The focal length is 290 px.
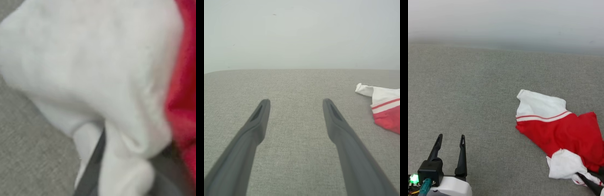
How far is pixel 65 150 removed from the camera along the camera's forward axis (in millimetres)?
123

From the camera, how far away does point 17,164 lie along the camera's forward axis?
4.86 inches

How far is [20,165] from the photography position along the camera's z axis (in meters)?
0.123

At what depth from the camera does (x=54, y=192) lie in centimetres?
11.6

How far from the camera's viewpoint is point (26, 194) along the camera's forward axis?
118 millimetres
